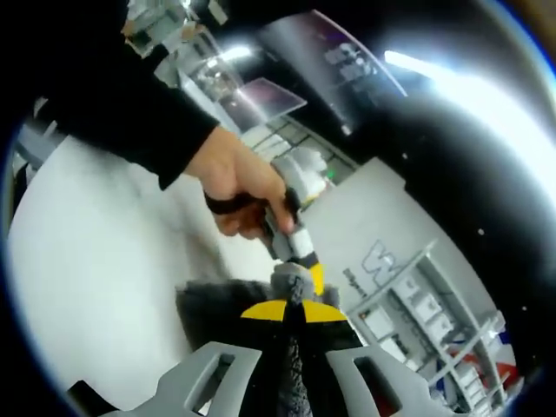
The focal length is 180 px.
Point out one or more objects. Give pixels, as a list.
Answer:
- white table [96, 261]

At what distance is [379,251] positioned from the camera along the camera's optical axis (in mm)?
2469

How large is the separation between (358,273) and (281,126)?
4.317m

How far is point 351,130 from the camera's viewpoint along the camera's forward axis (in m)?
0.532

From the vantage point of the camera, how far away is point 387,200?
2.649 m

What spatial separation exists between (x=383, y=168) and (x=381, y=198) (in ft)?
1.796

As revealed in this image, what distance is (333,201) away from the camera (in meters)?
2.885

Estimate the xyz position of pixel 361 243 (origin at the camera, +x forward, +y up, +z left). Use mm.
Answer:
(2586, -411, -1060)

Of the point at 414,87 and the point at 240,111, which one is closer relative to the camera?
the point at 240,111

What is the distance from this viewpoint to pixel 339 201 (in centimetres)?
285.7

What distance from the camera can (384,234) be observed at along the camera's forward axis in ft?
8.269

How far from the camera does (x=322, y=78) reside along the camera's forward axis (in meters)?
0.503

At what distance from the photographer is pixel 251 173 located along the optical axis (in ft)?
0.630

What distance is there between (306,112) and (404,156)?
302.8cm

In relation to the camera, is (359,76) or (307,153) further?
(359,76)

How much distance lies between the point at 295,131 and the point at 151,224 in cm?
498.0

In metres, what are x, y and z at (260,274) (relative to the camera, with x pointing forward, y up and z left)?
(0.369, -0.121, 0.064)

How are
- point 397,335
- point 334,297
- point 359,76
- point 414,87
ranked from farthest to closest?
point 397,335 → point 414,87 → point 359,76 → point 334,297
